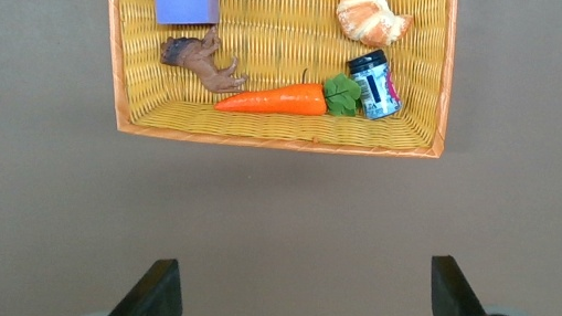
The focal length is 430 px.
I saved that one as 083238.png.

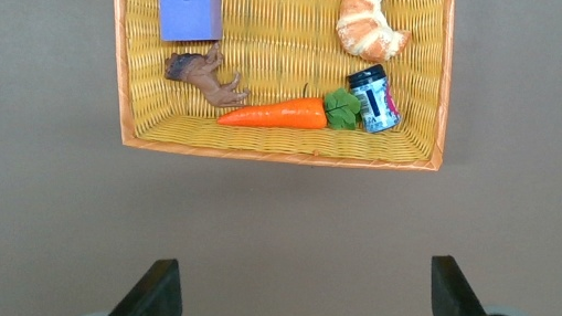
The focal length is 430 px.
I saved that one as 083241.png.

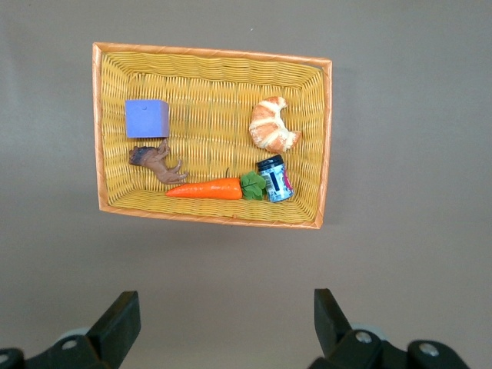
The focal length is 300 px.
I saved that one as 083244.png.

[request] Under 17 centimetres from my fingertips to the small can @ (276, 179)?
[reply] No.
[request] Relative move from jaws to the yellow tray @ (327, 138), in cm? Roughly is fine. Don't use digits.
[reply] Right: fifteen centimetres, up: ten centimetres, forward: thirty-five centimetres.
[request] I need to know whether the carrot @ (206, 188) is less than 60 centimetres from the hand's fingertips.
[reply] Yes.
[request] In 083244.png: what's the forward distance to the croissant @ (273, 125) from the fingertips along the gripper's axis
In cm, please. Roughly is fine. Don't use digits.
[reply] Thirty-seven centimetres.
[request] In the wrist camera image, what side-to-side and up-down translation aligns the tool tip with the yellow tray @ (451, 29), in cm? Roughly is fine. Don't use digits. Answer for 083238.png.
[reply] Right: fifteen centimetres, up: eleven centimetres.
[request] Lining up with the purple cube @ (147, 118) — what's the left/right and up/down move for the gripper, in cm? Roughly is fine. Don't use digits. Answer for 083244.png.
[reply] Left: fifteen centimetres, up: thirteen centimetres.
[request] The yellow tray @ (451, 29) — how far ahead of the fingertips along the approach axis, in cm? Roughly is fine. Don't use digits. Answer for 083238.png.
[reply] Thirty-four centimetres.
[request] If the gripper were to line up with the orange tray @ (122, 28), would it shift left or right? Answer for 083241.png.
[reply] Left.
